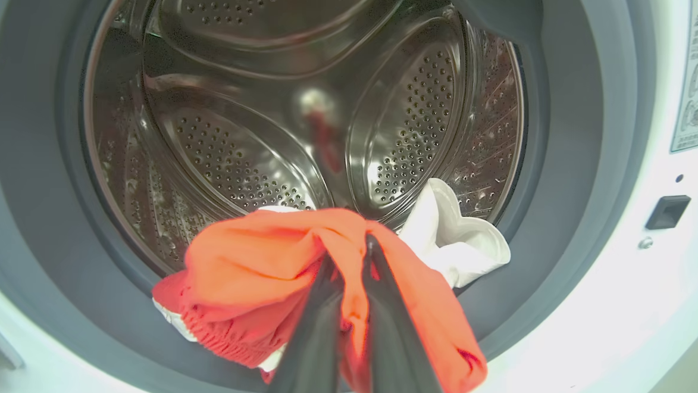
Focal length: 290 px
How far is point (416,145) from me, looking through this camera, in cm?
50.2 centimeters.
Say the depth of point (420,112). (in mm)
479 millimeters.
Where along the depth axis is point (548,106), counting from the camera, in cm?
17.2 centimeters.
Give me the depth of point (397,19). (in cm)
40.6 centimeters.
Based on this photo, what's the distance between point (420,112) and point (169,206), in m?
0.412 meters.
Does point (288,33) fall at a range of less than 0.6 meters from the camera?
Yes.
